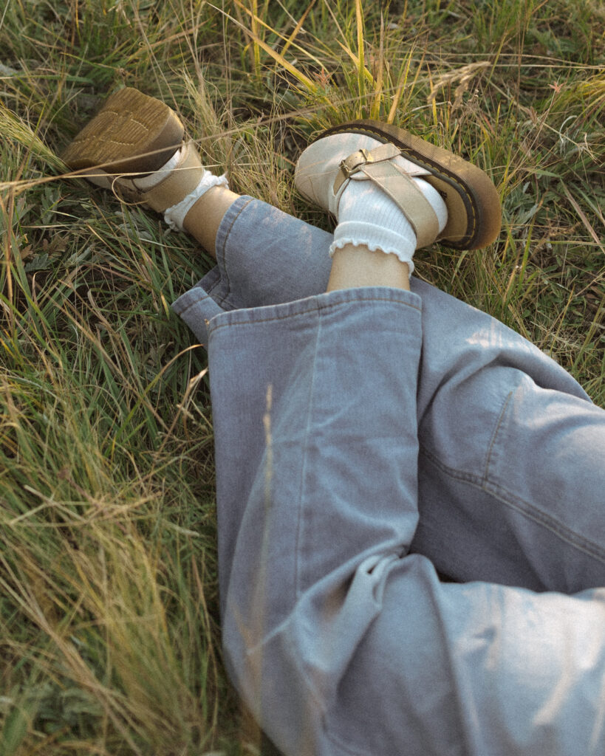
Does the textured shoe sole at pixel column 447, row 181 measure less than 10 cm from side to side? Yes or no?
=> Yes.
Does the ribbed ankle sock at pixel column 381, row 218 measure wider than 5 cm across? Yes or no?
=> Yes.
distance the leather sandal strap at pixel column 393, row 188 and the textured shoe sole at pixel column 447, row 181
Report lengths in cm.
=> 5.2
